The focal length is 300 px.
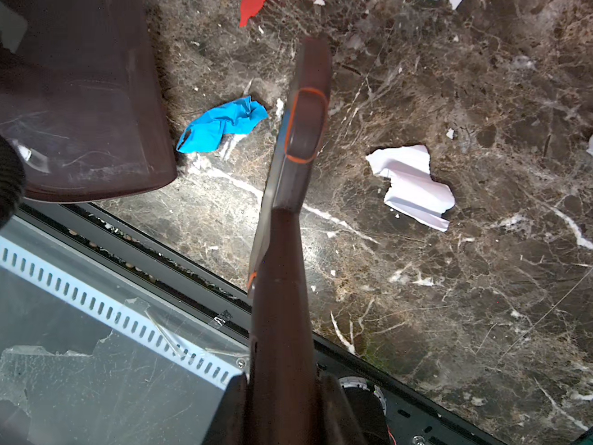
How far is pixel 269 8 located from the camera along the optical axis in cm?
24.4

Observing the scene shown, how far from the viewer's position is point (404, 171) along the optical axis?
0.905 ft

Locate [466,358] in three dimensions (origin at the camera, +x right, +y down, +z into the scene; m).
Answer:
(0.180, 0.136, 0.337)

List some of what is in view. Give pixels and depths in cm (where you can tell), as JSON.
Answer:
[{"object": "dustpan", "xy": [52, 79], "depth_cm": 22.4}, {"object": "blue scrap", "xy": [221, 124], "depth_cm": 26.6}, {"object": "brush", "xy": [301, 126]}]

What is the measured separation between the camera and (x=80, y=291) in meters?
0.339

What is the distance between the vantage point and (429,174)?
0.278m

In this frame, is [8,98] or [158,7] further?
[158,7]

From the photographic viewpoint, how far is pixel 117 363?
369 mm

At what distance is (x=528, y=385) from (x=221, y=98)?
1.380ft

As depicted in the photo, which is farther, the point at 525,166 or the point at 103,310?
the point at 103,310

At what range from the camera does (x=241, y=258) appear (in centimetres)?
31.7

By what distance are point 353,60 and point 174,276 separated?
0.876ft

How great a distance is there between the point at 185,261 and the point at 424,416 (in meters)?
0.314

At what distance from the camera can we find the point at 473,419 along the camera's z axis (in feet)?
1.184

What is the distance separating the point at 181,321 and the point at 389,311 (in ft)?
0.757

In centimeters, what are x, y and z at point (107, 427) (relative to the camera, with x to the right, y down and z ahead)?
(-26.2, 26.5, 40.6)

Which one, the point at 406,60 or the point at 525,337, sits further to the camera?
the point at 525,337

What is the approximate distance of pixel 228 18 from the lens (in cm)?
24.8
